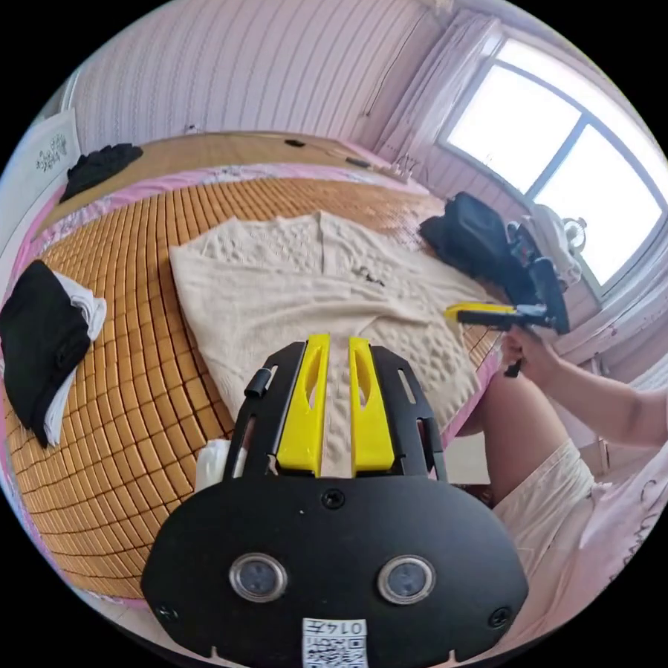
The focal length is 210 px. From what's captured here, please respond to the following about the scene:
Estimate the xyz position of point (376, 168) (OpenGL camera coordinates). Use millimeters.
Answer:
(271, 1095, -1109)

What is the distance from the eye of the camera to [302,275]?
389 millimetres

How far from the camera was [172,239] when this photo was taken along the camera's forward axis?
34.1 centimetres

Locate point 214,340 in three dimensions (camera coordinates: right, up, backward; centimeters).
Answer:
(-16.8, -0.9, -26.7)

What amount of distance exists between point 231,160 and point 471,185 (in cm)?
183.7

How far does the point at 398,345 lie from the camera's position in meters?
0.368

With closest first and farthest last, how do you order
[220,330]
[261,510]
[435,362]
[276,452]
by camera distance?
[261,510], [276,452], [220,330], [435,362]

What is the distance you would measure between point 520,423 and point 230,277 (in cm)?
67.8

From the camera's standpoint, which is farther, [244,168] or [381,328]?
[244,168]

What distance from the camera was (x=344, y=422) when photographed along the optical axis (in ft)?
0.880

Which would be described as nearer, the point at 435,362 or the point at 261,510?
the point at 261,510

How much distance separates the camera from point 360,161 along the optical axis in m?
1.020

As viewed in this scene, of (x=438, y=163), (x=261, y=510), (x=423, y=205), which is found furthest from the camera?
(x=438, y=163)

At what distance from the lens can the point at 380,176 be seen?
1035 millimetres

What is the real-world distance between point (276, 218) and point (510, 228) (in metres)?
0.907

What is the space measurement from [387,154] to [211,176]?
6.220 ft

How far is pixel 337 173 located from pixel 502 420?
3.739ft

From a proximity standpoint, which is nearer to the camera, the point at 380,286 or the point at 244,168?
the point at 380,286

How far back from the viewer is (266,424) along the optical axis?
70 millimetres

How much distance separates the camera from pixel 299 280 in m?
0.378

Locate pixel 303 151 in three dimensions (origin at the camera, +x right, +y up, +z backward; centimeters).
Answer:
(-18.4, 104.6, -92.1)

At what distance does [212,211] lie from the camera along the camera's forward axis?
1.420 ft

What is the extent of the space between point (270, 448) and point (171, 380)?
25.3 cm
